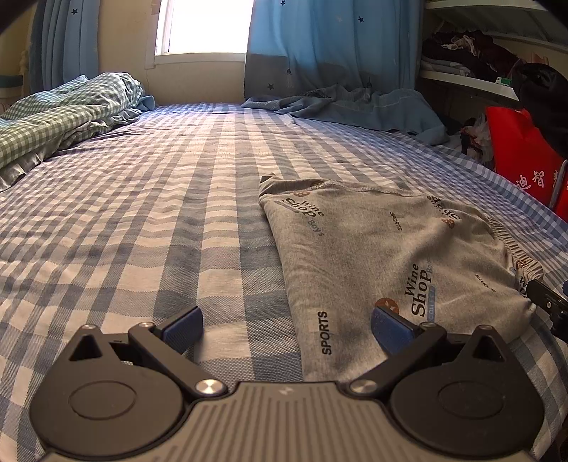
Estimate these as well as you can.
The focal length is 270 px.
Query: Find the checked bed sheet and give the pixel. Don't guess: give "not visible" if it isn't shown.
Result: x=142, y=220
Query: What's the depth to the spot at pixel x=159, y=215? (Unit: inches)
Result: 10
